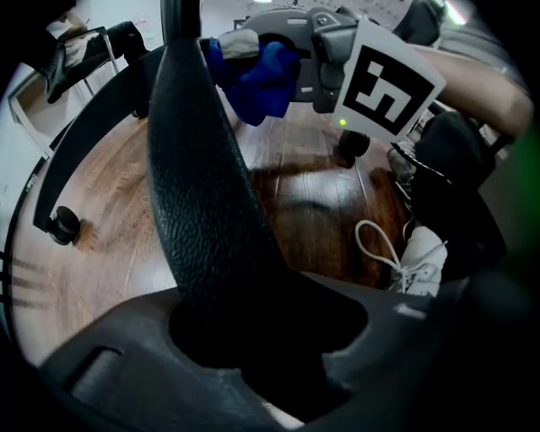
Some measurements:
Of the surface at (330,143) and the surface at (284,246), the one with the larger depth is the surface at (330,143).
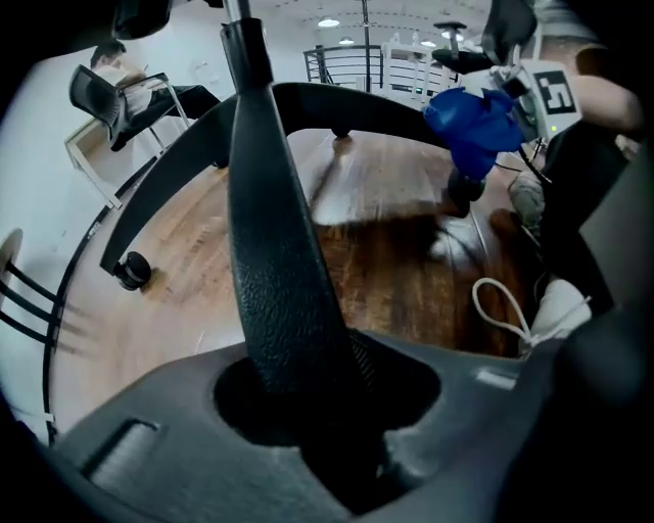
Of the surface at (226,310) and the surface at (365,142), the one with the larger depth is the surface at (365,142).
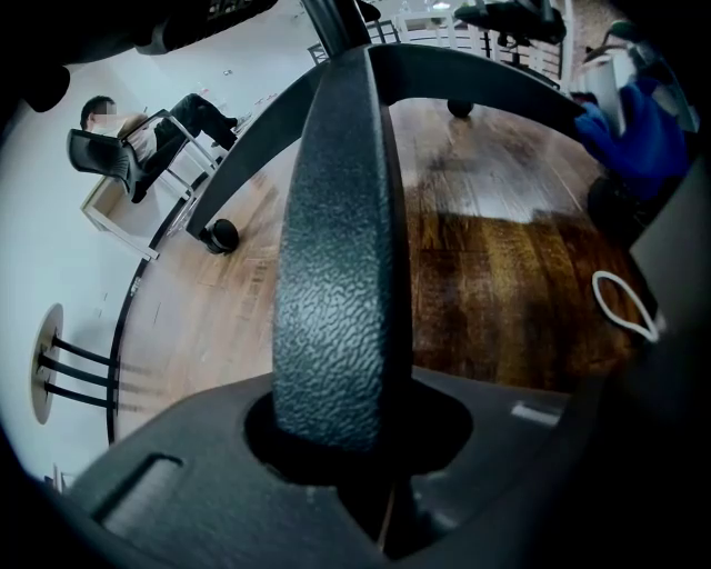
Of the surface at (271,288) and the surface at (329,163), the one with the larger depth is the surface at (271,288).
